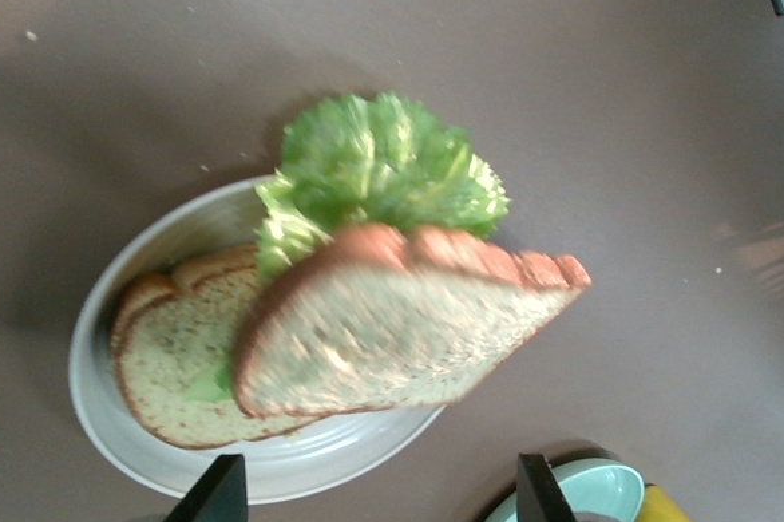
How do I reposition the tool tip sideways and up or down so it's aimed at the lettuce leaf at pixel [361, 159]?
=> 12 mm left, 104 mm up.
Tell me the along-axis distance from the gripper's tips to the lettuce leaf at pixel [361, 159].
=> 58 mm.
